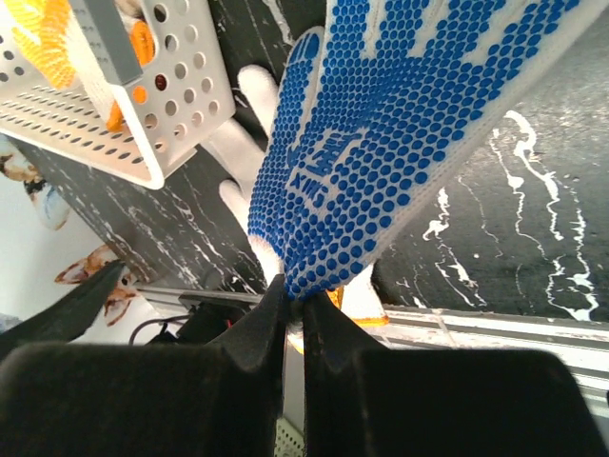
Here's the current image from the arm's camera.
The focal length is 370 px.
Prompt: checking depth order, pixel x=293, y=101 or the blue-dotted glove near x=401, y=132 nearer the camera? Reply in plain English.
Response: Pixel x=293, y=101 and the blue-dotted glove near x=401, y=132 differ in depth, and the closer of them is the blue-dotted glove near x=401, y=132.

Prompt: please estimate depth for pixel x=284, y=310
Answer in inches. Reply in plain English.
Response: The distance between the camera and pixel x=284, y=310 comes out to 4.1 inches.

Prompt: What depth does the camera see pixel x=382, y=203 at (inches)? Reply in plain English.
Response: The z-distance from the camera to pixel x=382, y=203 is 4.5 inches.

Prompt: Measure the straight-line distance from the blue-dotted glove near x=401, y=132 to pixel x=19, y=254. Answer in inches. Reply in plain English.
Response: The distance from the blue-dotted glove near x=401, y=132 to pixel x=19, y=254 is 30.6 inches.

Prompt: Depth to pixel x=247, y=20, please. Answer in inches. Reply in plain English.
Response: Measured from the camera, pixel x=247, y=20 is 8.2 inches away.

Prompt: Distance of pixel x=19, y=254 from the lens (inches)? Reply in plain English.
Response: From the lens, pixel x=19, y=254 is about 26.2 inches away.

